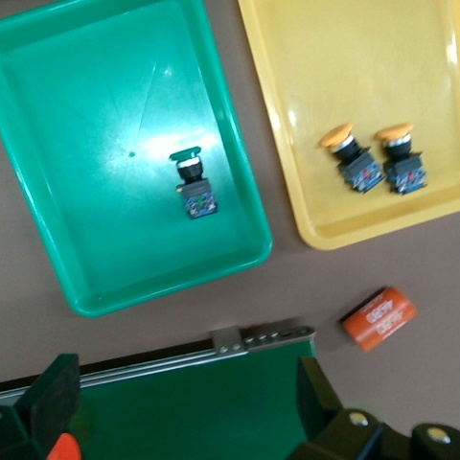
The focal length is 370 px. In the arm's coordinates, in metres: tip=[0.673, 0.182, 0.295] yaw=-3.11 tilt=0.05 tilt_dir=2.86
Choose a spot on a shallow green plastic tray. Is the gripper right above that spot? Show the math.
Shallow green plastic tray: pixel (100, 88)
Where the gripper would land: (193, 248)
Gap right in the image ≈ -0.101 m
Gap up in the image ≈ 0.188 m
Image right, in the arm's axes = (cos(yaw), sin(yaw)) = (cos(-3.11), sin(-3.11)) = (-1.000, -0.032)
Image up, in the arm's axes = (-sin(yaw), cos(yaw)) = (0.032, -1.000)
Move = gap right * image right + gap up * image up = -0.101 * (-1.000, -0.032) + 0.188 * (0.032, -1.000) = (0.107, -0.185) m
Goal = tip + move = (0.673, 0.182) + (0.107, -0.185) = (0.780, -0.003) m
Length of the move = sqrt(0.107^2 + (-0.185)^2) = 0.214 m
Lined up (within 0.02 m)? 0.214 >= 0.02, so no
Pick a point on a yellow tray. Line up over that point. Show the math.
Yellow tray: pixel (377, 64)
Where the gripper would land: (193, 248)
Gap right in the image ≈ 0.220 m
Gap up in the image ≈ 0.215 m
Image right, in the arm's axes = (cos(yaw), sin(yaw)) = (cos(-3.11), sin(-3.11)) = (-1.000, -0.032)
Image up, in the arm's axes = (-sin(yaw), cos(yaw)) = (0.032, -1.000)
Move = gap right * image right + gap up * image up = 0.220 * (-1.000, -0.032) + 0.215 * (0.032, -1.000) = (-0.213, -0.222) m
Goal = tip + move = (0.673, 0.182) + (-0.213, -0.222) = (0.460, -0.040) m
Length of the move = sqrt((-0.213)^2 + (-0.222)^2) = 0.308 m
Already lined up (within 0.02 m)? 0.308 >= 0.02, so no
